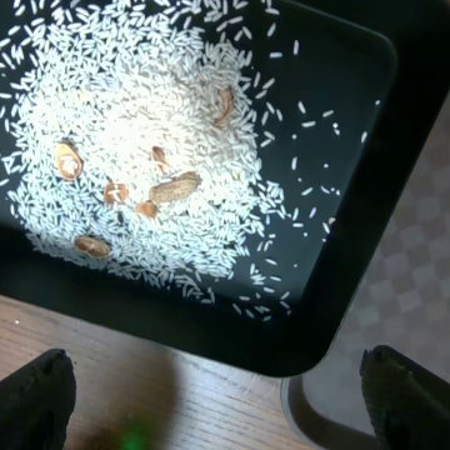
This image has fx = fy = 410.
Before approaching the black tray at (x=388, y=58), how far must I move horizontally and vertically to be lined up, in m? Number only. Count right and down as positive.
[0.087, -0.059]
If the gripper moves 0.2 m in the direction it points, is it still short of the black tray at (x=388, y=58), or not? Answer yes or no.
no
